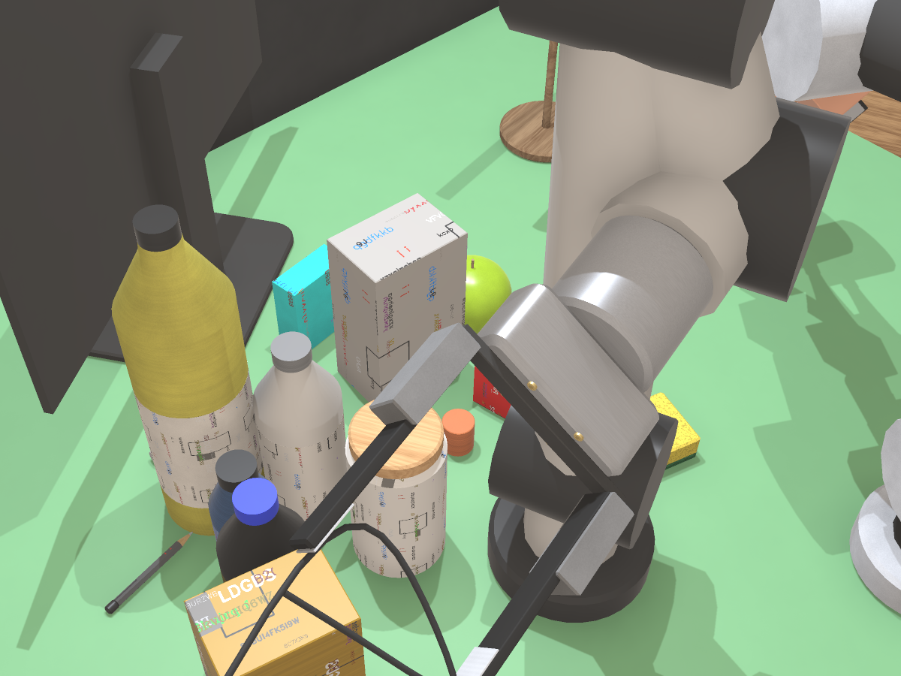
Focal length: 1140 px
Operator: please estimate depth for the spot at <897, 278>
Tell me briefly.
Robot: Estimated at 119.1 centimetres.
Operator: Judging from the image, how far is the bottle at <299, 425> from the box at <394, 289>? Tell me briefly.
Robot: 15.3 centimetres
Operator: Tell me the distance from the viewpoint to the bottle at <299, 425>. Tell me briefly.
Robot: I'd estimate 86.7 centimetres.
Operator: Let me know the depth of the box at <394, 289>. Tell me briefly.
Robot: 95.3 centimetres or so.
Operator: How far off is the spot at <673, 602> from whoever took this picture? Tell me briefly.
Robot: Close to 92.4 centimetres.
Operator: Figure out whether the spot at <416, 335> or the spot at <288, 401> is nearer the camera. Tell me briefly.
Robot: The spot at <288, 401> is closer to the camera.
Operator: camera to the jar at <401, 496> distance pls
Tell me briefly.
Robot: 84.8 centimetres.
Operator: In this picture, how far from the camera is the spot at <60, 300>? Tell me briefly.
Robot: Estimated at 89.3 centimetres.
